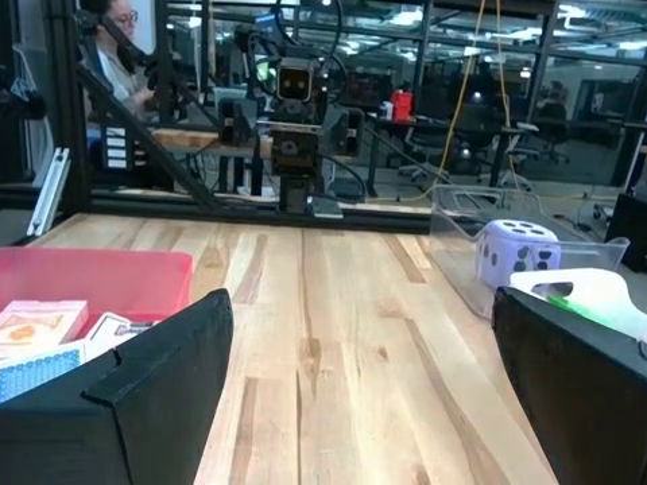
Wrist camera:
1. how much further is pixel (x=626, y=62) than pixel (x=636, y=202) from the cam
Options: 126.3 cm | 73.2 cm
126.3 cm
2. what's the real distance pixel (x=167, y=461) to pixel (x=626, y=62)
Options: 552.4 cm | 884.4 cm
552.4 cm
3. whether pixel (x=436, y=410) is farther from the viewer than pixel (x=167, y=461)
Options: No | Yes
Yes
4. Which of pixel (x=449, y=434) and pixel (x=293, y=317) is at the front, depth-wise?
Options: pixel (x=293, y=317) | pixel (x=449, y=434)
pixel (x=449, y=434)
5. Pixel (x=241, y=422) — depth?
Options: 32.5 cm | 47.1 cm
32.5 cm
